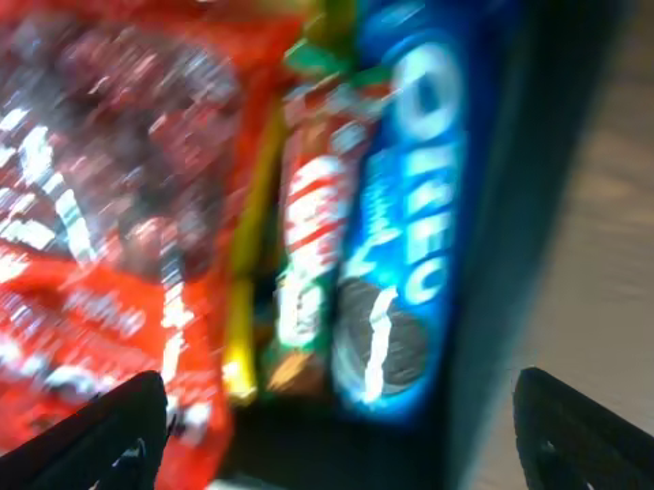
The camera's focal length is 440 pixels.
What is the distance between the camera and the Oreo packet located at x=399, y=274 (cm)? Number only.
16.0
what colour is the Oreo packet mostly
Mostly blue
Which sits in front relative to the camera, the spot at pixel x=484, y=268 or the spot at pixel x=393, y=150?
spot at pixel x=393, y=150
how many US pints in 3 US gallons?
24 pints
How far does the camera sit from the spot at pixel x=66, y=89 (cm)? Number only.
12.4
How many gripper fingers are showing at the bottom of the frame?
There are two gripper fingers showing.
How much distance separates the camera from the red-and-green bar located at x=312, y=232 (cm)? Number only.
16.6
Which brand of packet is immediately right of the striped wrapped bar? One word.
Oreo
